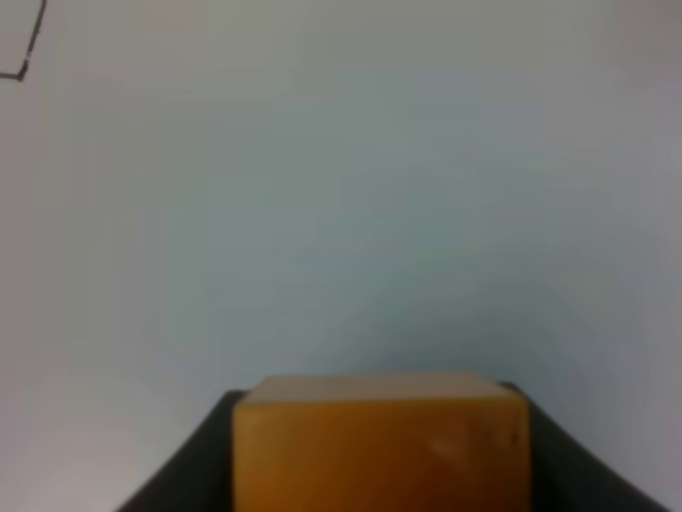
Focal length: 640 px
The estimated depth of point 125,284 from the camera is 0.272 m.
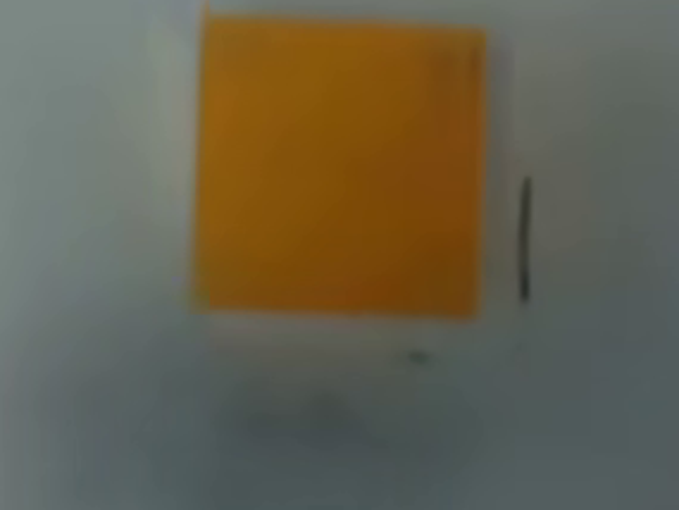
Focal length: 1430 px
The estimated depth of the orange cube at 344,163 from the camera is 0.192 m.
